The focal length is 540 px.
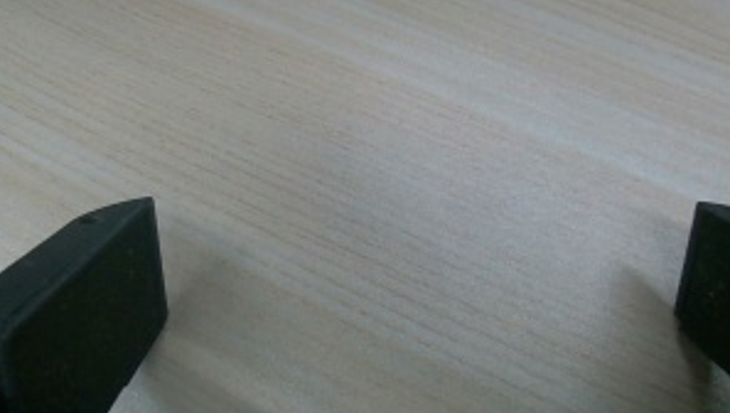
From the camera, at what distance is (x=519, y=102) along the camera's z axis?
0.096m

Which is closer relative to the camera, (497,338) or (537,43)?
(497,338)

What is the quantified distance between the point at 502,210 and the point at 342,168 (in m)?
0.027

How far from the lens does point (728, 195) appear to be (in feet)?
0.288

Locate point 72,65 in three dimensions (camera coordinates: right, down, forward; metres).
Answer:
(-0.056, -0.027, 0.100)

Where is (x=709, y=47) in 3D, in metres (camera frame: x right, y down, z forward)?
(0.067, -0.031, 0.102)

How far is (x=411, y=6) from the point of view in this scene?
0.350ft

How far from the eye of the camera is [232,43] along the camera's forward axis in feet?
0.337

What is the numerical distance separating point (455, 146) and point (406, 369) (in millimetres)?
38

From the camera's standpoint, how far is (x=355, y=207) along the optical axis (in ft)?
0.286

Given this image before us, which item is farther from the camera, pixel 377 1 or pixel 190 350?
pixel 377 1

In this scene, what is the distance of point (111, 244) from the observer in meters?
0.060

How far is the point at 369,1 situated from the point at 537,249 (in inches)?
2.36

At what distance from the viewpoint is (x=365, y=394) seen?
0.245 feet

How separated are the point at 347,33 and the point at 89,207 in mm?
56

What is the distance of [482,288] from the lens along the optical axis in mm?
81

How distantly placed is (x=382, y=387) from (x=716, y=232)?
48 millimetres

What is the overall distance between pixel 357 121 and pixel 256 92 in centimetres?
2.0

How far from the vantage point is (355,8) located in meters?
0.106

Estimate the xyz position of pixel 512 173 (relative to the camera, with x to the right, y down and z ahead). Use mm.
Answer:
(25, -6, 90)

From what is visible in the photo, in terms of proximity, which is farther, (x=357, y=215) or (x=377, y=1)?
(x=377, y=1)
